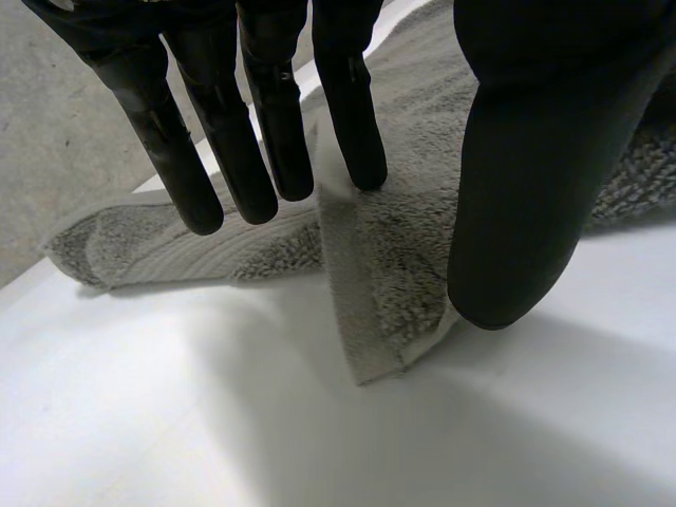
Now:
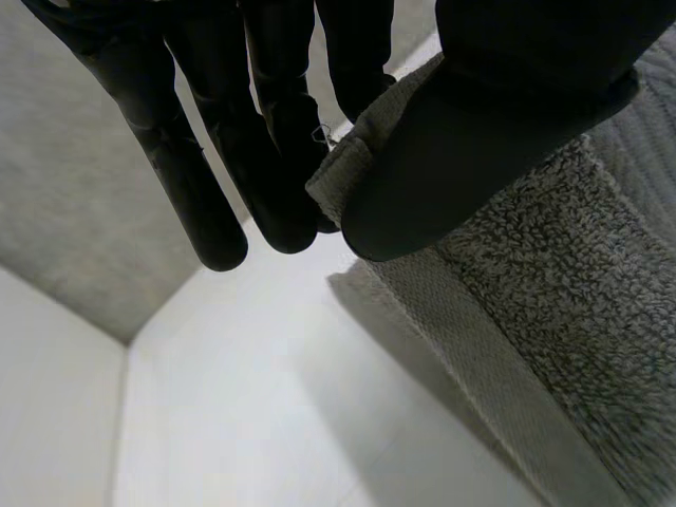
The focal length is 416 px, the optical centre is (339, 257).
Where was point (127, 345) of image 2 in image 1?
out of view
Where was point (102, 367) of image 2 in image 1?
out of view
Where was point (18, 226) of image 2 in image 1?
out of view
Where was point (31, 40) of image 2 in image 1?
out of view
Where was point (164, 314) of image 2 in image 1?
out of view
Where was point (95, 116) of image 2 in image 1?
out of view
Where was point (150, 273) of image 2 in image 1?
out of view
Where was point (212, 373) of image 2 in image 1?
out of view
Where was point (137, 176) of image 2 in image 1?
out of view
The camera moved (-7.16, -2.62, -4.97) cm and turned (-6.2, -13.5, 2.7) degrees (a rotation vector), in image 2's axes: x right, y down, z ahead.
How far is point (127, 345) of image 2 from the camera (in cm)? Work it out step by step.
Same point in image 1: out of view, so can't triangulate
Depth by eye: about 66.1 cm
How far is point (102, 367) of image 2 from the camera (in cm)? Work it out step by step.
Same point in image 1: out of view, so can't triangulate
Depth by eye: about 56.3 cm
